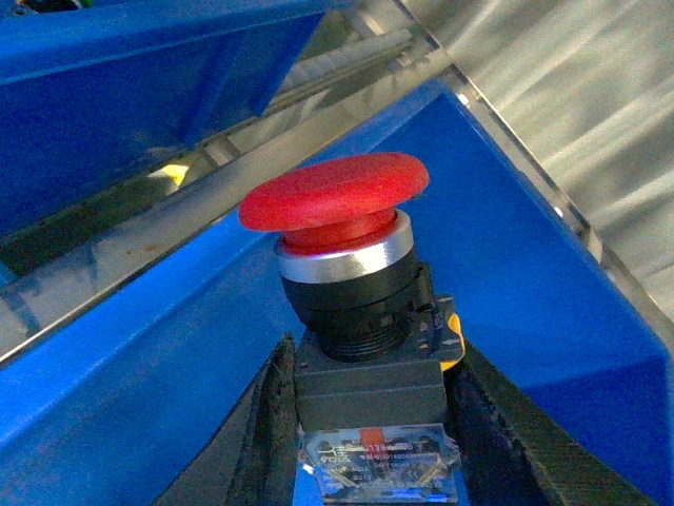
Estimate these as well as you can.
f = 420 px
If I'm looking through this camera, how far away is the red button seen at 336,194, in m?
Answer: I'd say 0.076 m.
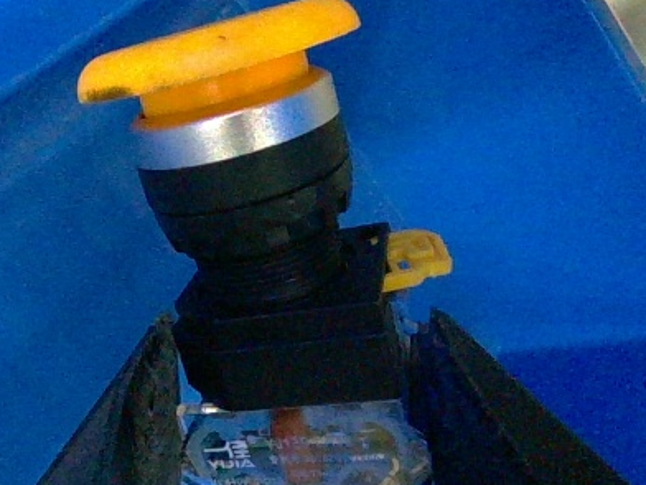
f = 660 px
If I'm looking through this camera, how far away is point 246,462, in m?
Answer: I'd say 0.094 m.
